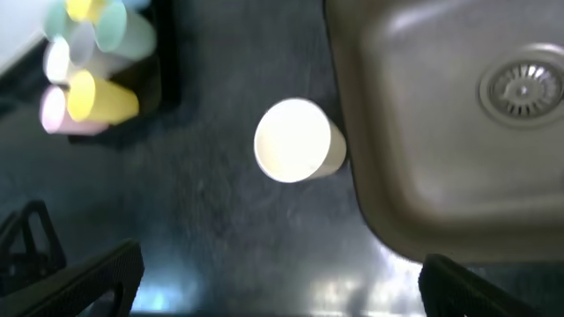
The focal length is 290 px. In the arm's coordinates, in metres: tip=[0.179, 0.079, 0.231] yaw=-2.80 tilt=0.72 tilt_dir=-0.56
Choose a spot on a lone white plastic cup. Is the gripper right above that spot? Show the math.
Lone white plastic cup: at (294, 140)
Where the gripper would land: (403, 197)
Offset right in the picture ≈ -0.072 m
Offset up in the picture ≈ 0.062 m
Picture right, in the arm's axes = (cos(yaw), sin(yaw)) = (cos(-2.80), sin(-2.80)) = (-0.942, -0.335)
Picture up, in the arm's axes = (-sin(yaw), cos(yaw)) = (0.335, -0.942)
Move = offset right × picture right + offset up × picture up = -0.072 × (-0.942, -0.335) + 0.062 × (0.335, -0.942) = (0.089, -0.034) m
New position = tip + move = (0.179, 0.079) + (0.089, -0.034) = (0.268, 0.045) m
Length of the move = √(0.089² + (-0.034)²) = 0.095 m
Lined up (within 0.02 m)? 0.095 ≥ 0.02, so no
